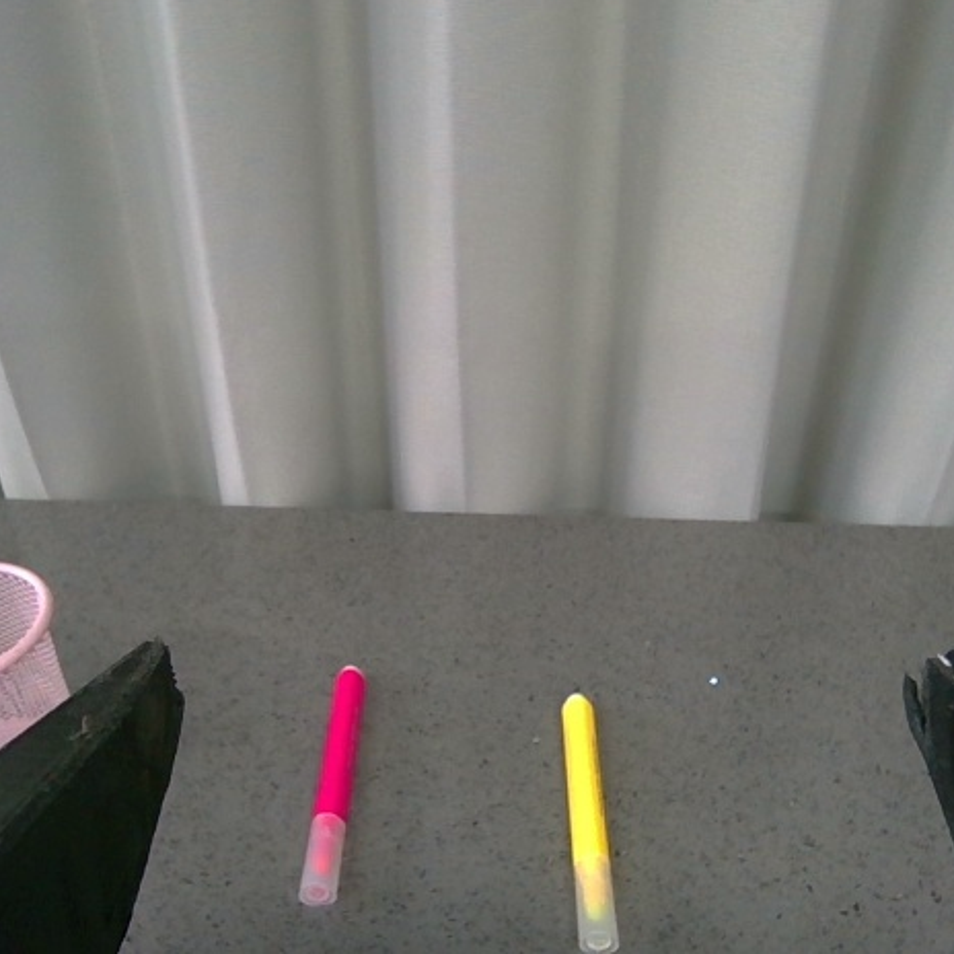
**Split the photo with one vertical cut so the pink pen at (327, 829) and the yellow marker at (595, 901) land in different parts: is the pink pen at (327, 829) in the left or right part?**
Left.

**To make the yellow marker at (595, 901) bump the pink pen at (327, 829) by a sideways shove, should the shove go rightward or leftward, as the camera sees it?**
Leftward.

